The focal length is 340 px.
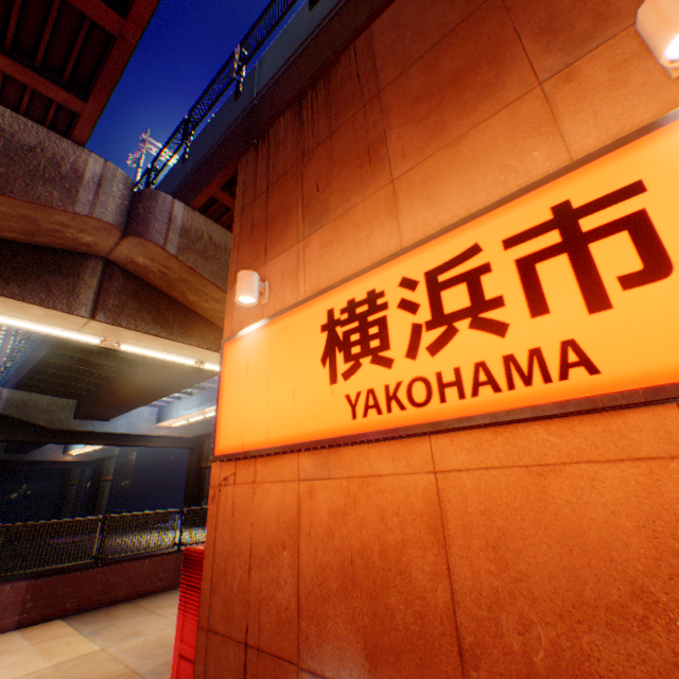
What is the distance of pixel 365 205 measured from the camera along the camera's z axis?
396 centimetres

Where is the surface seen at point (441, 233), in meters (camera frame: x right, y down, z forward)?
(0.88, -0.91, 2.92)

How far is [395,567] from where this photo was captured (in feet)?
8.61

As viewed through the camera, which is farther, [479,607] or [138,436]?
[138,436]

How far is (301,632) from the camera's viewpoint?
9.88 feet

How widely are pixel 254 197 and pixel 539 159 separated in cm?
457

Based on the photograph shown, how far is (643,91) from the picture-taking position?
2367 millimetres

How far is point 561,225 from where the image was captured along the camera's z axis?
2303mm

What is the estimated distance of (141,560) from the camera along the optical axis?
32.6ft

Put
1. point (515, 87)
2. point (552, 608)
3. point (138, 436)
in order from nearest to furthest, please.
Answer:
1. point (552, 608)
2. point (515, 87)
3. point (138, 436)

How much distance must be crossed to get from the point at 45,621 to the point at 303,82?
43.3ft

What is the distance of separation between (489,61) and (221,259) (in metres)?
6.85

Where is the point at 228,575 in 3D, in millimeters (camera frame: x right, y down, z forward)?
(-1249, 2659, 3824)

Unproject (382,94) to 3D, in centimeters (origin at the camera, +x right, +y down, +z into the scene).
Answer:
(55, -310, 431)

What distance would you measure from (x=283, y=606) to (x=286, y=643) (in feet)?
0.90

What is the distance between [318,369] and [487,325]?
1687 millimetres

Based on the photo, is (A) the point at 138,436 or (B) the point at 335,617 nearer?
(B) the point at 335,617

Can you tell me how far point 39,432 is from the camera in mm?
22578

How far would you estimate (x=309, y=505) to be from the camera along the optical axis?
10.9 feet

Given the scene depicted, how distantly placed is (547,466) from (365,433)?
4.35 ft

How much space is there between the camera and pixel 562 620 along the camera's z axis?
193 cm

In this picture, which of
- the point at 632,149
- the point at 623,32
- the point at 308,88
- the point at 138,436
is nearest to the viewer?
the point at 632,149

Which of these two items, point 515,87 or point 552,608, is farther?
point 515,87
